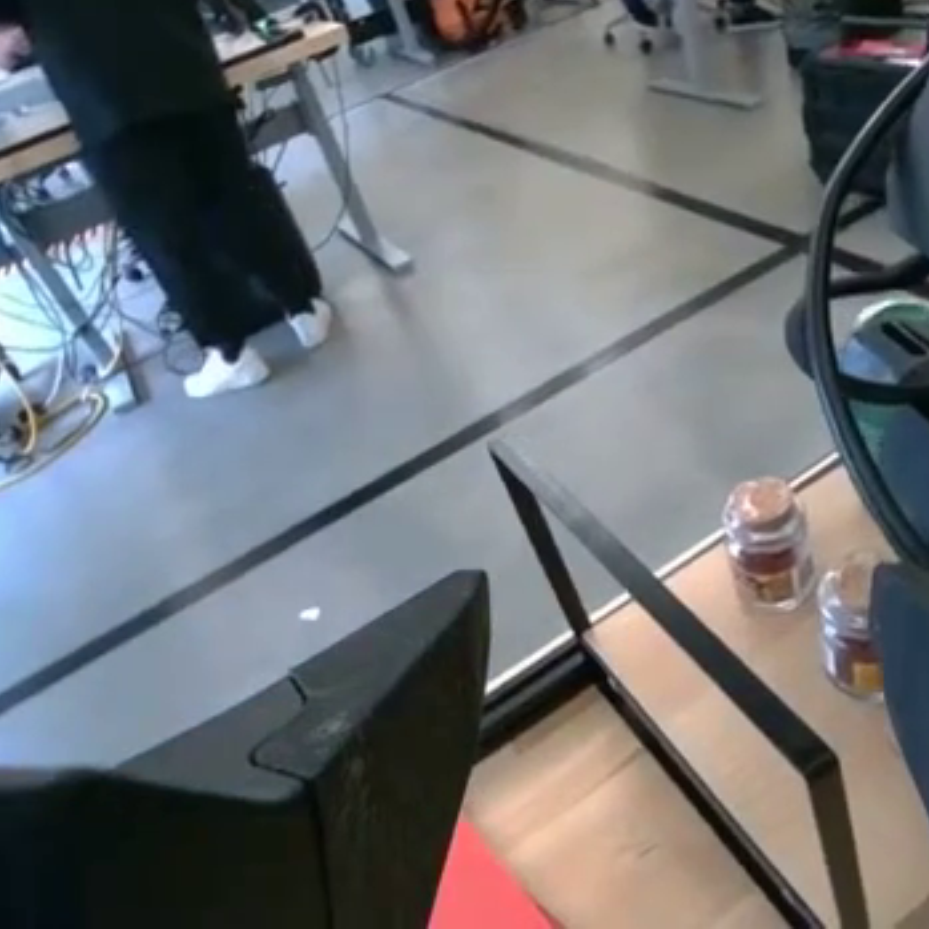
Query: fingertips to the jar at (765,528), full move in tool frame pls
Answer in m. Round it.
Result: Shift 0.07 metres right, 0.11 metres down and 0.27 metres forward.
